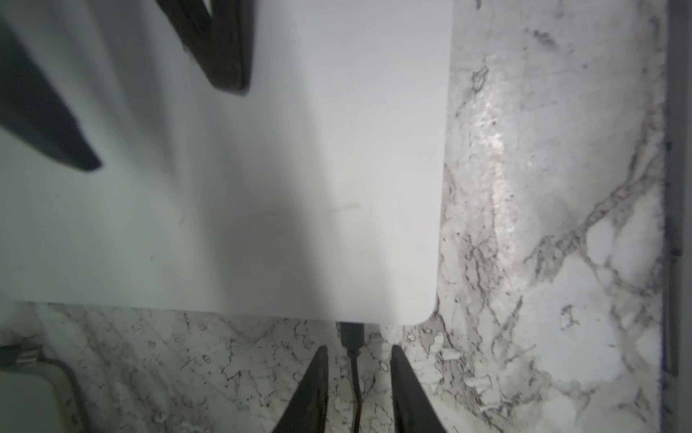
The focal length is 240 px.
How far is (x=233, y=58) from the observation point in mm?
77

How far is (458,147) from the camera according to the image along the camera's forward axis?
89 mm

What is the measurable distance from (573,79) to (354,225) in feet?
0.285

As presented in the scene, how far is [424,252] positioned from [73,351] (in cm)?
18.7

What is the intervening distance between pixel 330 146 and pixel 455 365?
0.341 ft

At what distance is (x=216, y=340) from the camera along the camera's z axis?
0.119 metres

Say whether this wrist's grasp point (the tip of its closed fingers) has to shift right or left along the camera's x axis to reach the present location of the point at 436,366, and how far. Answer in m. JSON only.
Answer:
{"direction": "right", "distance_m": 0.038}

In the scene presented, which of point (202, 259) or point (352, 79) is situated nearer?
point (352, 79)

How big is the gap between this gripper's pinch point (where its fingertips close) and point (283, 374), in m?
0.047

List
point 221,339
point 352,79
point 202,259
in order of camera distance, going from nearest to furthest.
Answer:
point 352,79
point 202,259
point 221,339

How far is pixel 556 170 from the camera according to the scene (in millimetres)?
88

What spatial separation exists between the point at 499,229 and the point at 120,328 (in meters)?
0.184

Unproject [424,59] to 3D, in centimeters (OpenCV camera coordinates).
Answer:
(2.2, -4.5, 7.2)

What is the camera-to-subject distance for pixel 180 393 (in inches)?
5.06

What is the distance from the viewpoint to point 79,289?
106 millimetres

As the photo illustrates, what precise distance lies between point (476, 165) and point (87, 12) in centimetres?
14.1

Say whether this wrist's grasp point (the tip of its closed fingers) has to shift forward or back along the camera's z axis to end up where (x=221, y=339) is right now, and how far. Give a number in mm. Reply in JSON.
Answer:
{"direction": "forward", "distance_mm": 24}

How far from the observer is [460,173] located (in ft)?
0.296

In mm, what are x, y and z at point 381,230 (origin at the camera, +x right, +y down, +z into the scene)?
(11, 3, 86)

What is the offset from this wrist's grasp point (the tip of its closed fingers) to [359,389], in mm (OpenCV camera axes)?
(3, 26, 21)

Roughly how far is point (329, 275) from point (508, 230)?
0.071 metres

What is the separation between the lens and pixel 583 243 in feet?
0.302

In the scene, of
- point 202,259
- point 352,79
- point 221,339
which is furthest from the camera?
point 221,339

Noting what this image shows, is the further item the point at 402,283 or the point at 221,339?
the point at 221,339

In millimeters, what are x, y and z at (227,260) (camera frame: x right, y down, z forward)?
(-49, 15, 95)

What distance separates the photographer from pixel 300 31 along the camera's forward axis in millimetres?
75
